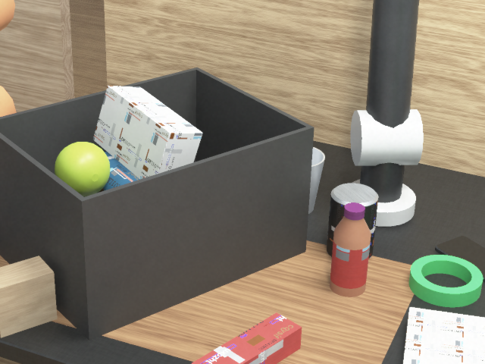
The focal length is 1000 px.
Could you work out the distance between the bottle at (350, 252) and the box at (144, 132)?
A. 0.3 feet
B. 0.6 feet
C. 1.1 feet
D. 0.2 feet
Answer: C
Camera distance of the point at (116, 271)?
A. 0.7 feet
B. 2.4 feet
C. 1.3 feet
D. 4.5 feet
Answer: D
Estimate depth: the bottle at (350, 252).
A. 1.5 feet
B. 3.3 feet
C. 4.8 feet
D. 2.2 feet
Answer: C
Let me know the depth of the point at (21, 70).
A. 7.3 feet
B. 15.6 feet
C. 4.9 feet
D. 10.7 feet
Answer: D
